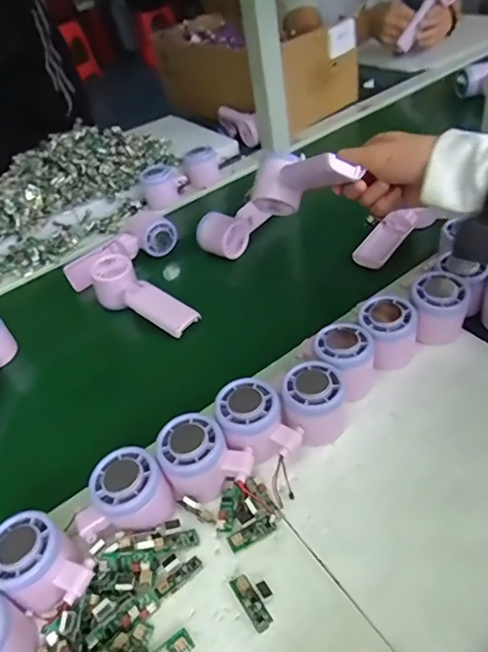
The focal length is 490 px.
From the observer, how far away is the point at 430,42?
3.565 feet

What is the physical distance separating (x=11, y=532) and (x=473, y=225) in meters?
0.437

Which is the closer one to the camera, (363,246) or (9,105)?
(363,246)

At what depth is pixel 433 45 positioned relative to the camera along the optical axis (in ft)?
3.627

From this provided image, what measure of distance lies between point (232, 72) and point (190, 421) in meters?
0.760

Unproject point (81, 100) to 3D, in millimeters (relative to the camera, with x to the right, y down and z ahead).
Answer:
(-319, -443, 972)

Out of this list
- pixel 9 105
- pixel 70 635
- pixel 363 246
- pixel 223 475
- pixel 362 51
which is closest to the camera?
pixel 70 635

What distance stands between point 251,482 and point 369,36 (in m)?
1.084

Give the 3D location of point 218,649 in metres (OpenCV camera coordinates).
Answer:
(-0.018, 0.222, 0.340)

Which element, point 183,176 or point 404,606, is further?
point 183,176

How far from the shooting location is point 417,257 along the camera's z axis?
2.298 ft

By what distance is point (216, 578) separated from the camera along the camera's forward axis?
37.2 cm

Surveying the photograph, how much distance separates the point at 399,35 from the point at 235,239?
2.354ft

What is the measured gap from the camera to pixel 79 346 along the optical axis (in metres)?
0.658

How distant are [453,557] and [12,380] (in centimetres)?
52.4

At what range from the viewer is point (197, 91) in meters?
1.043

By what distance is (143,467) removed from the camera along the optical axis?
1.289 ft

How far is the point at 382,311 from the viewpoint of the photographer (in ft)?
1.777

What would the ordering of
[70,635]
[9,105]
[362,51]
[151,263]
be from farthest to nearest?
[362,51], [9,105], [151,263], [70,635]

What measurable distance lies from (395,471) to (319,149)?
81.5cm

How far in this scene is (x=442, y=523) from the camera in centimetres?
39.1

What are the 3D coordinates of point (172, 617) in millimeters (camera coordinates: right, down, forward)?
(-52, 210, 357)

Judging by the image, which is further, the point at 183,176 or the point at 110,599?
the point at 183,176
